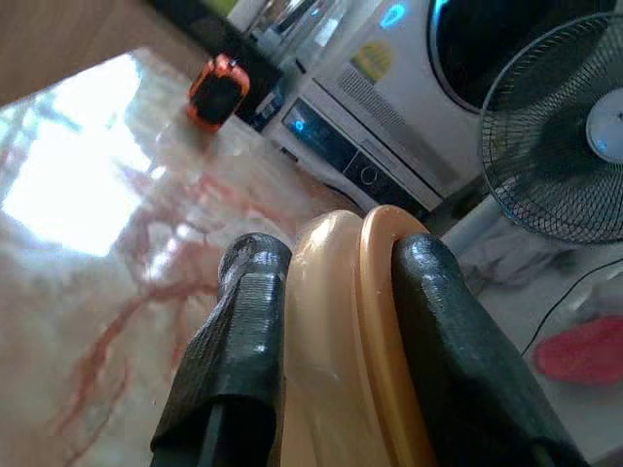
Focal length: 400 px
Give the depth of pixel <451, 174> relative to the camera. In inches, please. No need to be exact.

Roughly 37in from the viewpoint.

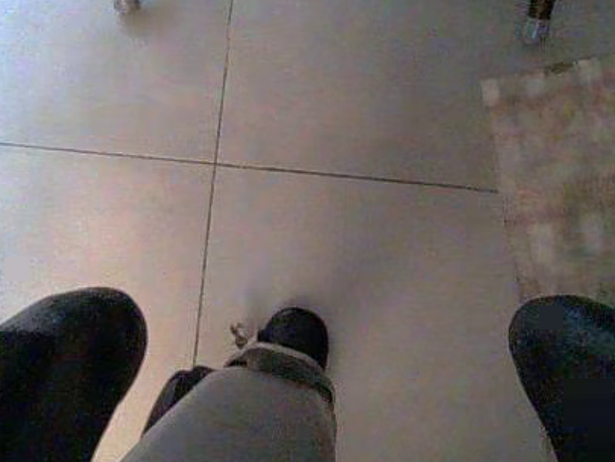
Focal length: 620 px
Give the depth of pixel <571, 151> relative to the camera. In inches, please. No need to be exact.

Roughly 25in from the viewpoint.

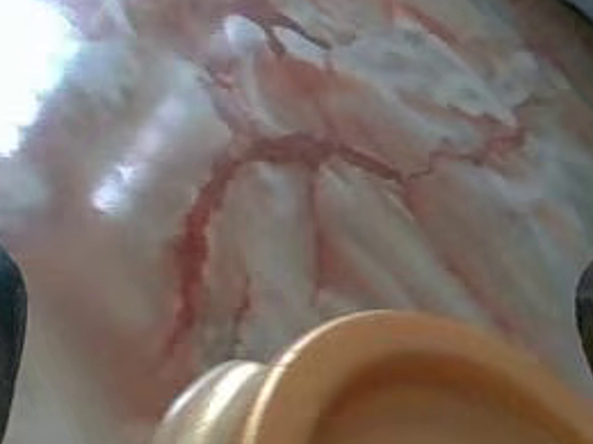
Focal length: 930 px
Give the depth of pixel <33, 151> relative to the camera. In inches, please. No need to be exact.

Roughly 9in from the viewpoint.

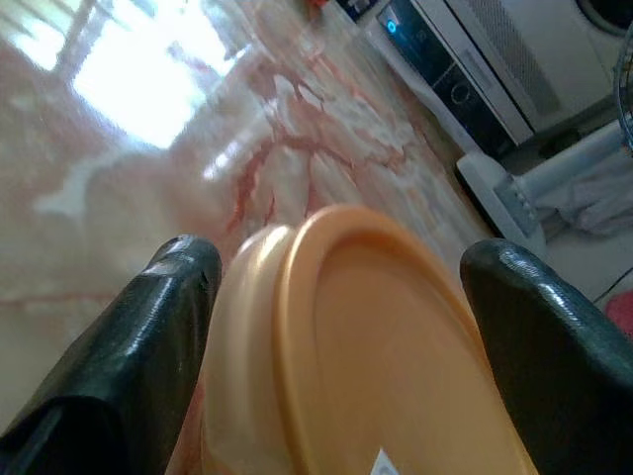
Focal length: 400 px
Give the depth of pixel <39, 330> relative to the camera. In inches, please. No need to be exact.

Roughly 4in from the viewpoint.

